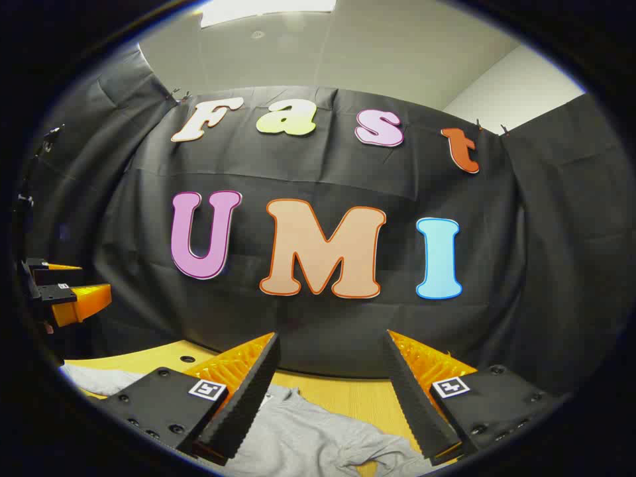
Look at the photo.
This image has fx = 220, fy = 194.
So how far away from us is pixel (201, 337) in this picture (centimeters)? 60.9 centimeters
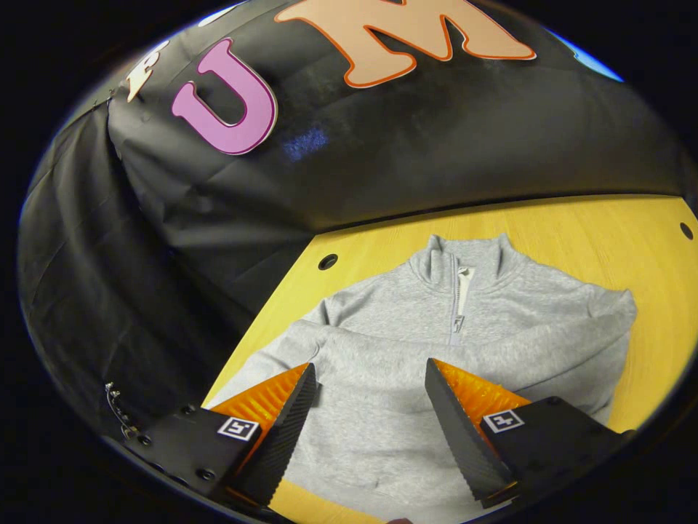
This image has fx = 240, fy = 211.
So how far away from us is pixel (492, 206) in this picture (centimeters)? 40.9 centimeters
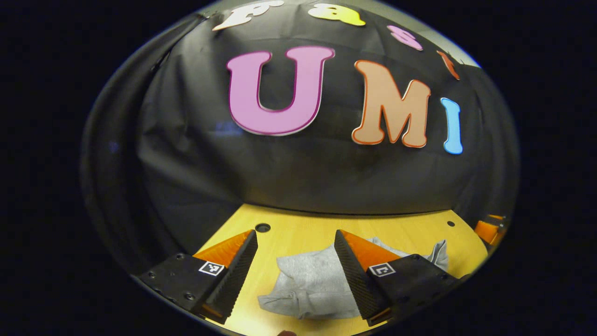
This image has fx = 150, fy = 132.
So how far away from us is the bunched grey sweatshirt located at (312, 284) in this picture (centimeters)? 25.7 centimeters
